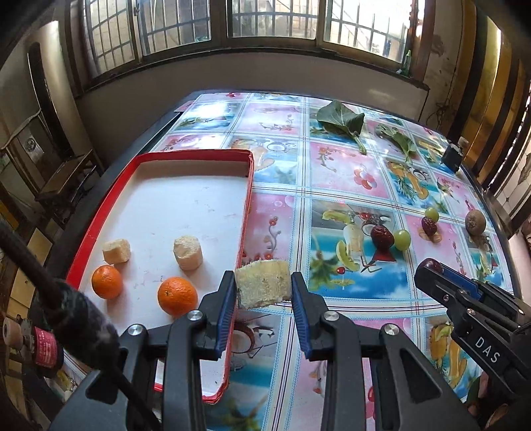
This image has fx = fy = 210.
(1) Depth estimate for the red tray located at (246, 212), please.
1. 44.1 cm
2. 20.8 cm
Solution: 2
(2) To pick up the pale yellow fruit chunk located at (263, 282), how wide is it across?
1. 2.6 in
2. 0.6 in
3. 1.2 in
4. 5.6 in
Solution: 3
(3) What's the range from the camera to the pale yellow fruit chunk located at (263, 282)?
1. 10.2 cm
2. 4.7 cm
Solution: 1
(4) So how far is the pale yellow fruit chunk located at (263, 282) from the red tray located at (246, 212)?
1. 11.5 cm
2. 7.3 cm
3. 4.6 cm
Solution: 1
